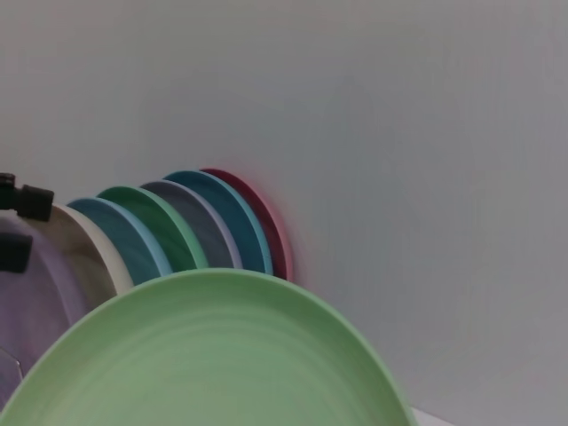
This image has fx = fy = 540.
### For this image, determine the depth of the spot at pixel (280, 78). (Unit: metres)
It's about 0.475 metres away.

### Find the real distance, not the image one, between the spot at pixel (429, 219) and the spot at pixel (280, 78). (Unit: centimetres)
Straight line: 17.9 centimetres.

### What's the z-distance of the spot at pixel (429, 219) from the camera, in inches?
About 16.7 inches.

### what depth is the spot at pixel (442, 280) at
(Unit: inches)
Close to 16.9 inches.

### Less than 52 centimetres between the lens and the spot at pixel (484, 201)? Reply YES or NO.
YES

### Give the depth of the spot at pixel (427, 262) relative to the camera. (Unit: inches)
It's about 17.1 inches away.

